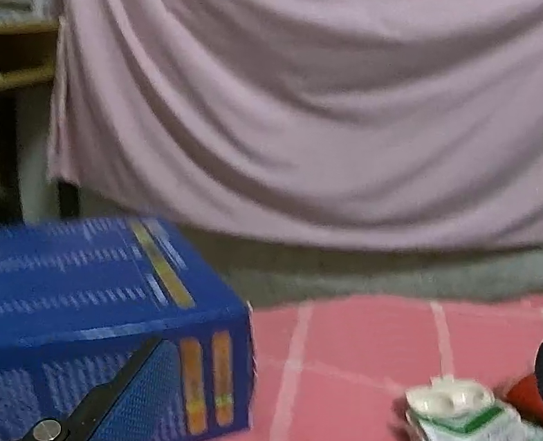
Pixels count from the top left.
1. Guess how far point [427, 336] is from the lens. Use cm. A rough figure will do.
roughly 27cm
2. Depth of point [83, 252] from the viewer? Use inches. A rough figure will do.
roughly 8in
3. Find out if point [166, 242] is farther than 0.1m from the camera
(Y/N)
Y
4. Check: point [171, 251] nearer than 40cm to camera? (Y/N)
Y
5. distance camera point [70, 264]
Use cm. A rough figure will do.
roughly 19cm
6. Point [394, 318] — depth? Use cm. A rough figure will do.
roughly 29cm
